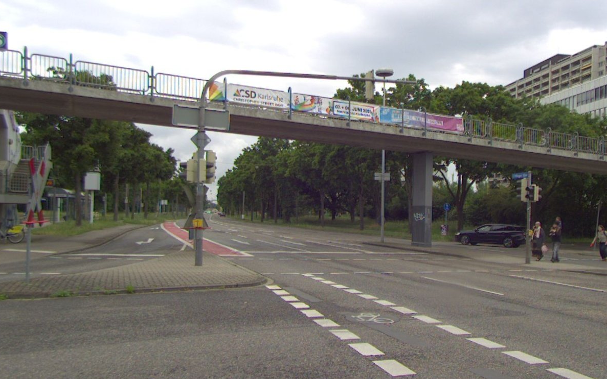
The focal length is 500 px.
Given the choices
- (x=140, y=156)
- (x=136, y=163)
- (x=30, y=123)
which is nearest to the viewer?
(x=30, y=123)

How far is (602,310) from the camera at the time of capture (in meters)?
7.39

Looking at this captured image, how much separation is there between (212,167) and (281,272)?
450 centimetres

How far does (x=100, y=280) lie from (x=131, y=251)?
6.57m

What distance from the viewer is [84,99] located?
20.1 m

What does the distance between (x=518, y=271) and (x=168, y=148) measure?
61638mm

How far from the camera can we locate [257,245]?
63.4 feet

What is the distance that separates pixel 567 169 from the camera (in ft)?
120

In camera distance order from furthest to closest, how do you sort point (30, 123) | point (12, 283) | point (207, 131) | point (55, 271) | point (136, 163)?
1. point (136, 163)
2. point (30, 123)
3. point (207, 131)
4. point (55, 271)
5. point (12, 283)

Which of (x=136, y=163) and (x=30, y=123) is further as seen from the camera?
(x=136, y=163)

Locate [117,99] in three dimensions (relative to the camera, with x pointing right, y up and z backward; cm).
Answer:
(-735, 340, -2047)

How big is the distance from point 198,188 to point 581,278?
10.0 meters

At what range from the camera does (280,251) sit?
16.9m

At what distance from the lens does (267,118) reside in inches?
895

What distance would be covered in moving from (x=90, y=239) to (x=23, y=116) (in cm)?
1536

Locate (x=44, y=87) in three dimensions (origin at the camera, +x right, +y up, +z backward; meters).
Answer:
(-9.56, 3.62, -19.26)

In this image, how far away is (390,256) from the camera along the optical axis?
16.3 m

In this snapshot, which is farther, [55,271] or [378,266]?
[378,266]

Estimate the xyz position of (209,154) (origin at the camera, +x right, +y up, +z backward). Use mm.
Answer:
(-2593, 940, -14173)

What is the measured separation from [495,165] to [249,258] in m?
30.7

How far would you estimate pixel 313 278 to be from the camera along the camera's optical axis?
985cm

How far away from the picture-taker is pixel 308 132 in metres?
24.0

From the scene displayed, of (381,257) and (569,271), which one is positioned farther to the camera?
(381,257)
